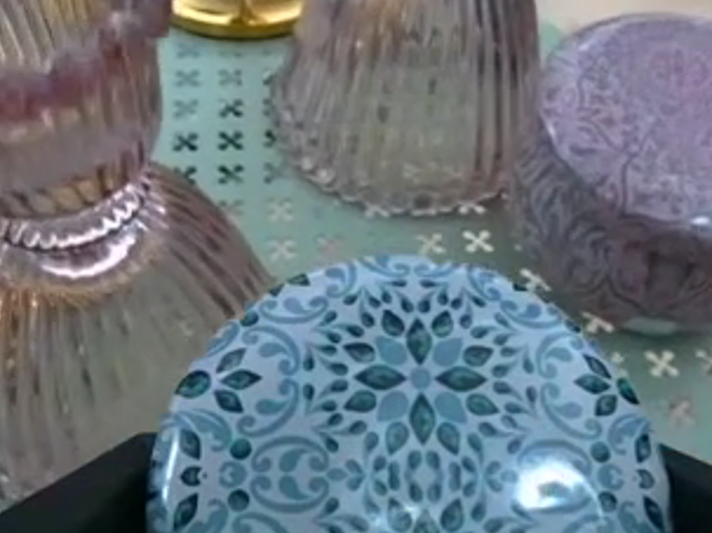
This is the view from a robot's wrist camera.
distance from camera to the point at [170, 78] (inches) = 8
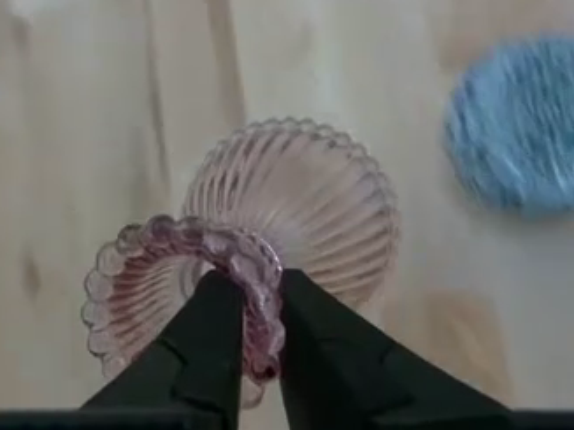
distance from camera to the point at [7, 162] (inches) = 12
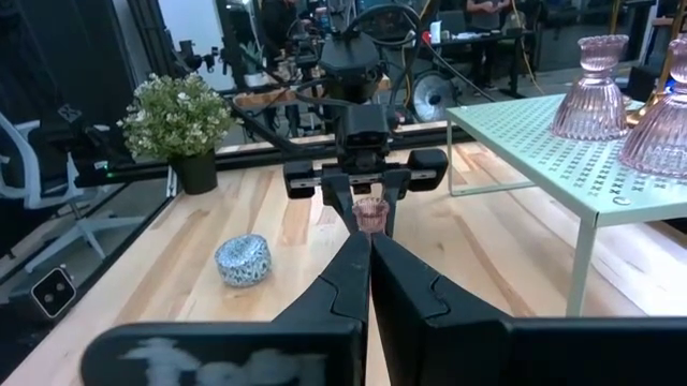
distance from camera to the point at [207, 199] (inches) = 26
